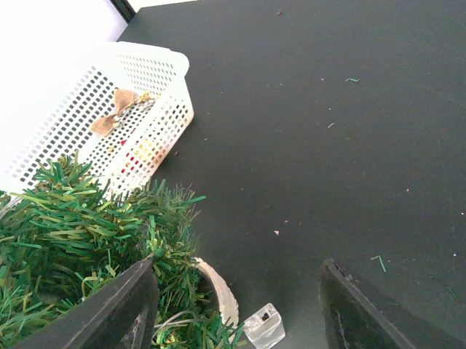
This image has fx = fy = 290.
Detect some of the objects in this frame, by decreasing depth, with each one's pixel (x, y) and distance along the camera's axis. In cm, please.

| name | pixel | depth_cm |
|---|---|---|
| brown burlap bow | [124, 99] | 57.2 |
| white plastic basket | [128, 157] | 38.4 |
| clear plastic cube | [264, 329] | 24.2 |
| green artificial garland | [65, 238] | 14.5 |

